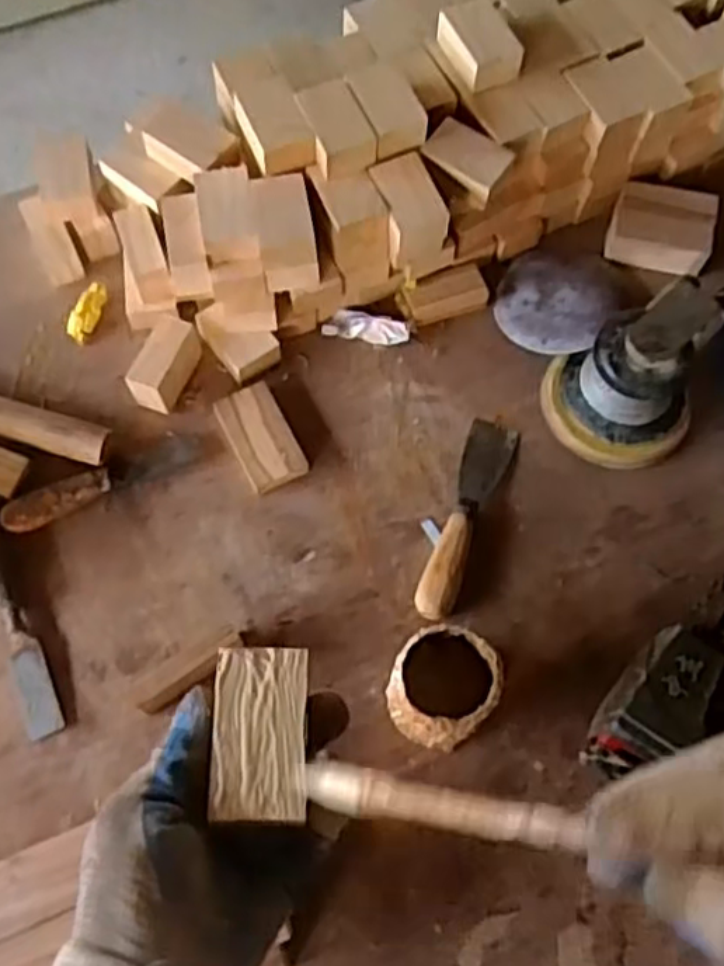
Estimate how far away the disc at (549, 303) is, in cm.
73.1
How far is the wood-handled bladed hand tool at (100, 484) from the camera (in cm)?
67.0
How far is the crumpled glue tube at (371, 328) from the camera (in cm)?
72.4
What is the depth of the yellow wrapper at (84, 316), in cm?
72.7
